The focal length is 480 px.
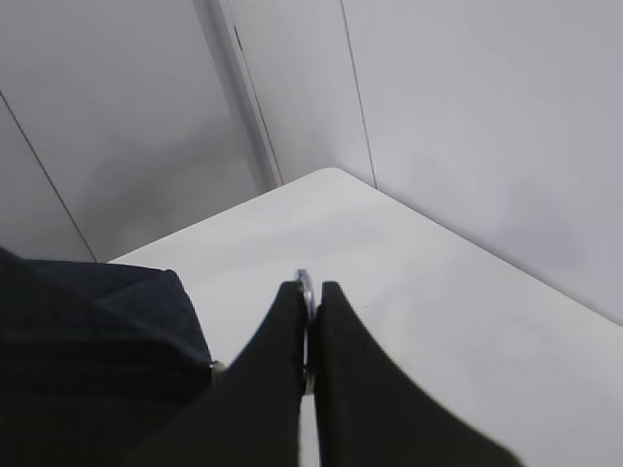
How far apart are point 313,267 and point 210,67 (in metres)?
0.663

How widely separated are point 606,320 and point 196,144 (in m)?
0.918

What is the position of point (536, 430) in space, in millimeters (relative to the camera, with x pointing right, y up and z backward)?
(153, -147, -330)

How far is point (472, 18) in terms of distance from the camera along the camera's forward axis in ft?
1.281

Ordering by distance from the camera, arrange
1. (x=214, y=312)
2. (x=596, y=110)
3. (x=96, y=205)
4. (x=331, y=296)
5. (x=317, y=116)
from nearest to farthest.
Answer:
(x=331, y=296) → (x=596, y=110) → (x=214, y=312) → (x=317, y=116) → (x=96, y=205)

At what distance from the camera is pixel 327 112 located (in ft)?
2.358

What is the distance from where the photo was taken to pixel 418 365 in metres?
0.400

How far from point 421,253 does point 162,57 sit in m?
0.744

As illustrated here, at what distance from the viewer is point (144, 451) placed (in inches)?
2.29

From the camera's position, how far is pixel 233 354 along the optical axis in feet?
1.522

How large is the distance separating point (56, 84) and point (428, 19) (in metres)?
0.811

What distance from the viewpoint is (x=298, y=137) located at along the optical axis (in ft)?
2.869

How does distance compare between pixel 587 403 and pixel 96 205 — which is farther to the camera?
pixel 96 205

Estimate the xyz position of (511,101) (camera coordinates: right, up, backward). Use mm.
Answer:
(162, 94, -395)

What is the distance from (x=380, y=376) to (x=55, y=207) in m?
1.165

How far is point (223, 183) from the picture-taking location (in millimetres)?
1177

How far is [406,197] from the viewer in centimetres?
62.2

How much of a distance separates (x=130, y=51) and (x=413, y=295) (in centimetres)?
80.1

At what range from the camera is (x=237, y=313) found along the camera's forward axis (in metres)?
0.515

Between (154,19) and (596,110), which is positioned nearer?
(596,110)

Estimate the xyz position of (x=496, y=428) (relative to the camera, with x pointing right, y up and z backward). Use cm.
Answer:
(12.9, -15.0, -33.8)

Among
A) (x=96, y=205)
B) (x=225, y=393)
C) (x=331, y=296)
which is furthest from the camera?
(x=96, y=205)

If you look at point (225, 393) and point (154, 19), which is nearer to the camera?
point (225, 393)
